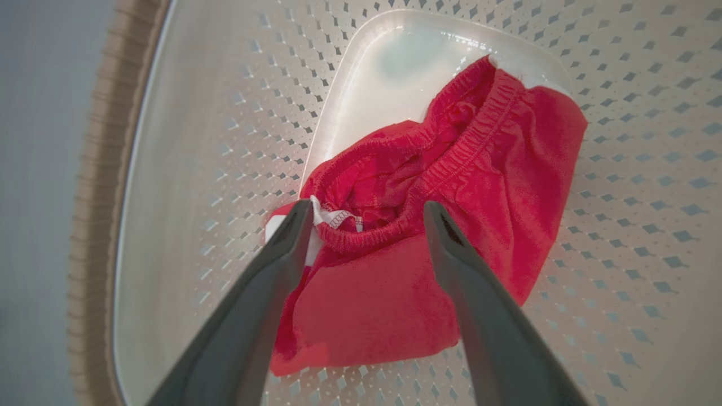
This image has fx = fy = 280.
Which is further into the scene, the surface at (214, 81) or the surface at (571, 201)? the surface at (571, 201)
Which has the larger depth value, the surface at (650, 67) or the surface at (174, 42)? the surface at (650, 67)
Looking at this photo, what's the depth of the surface at (383, 247) in millimeters? 185 millimetres
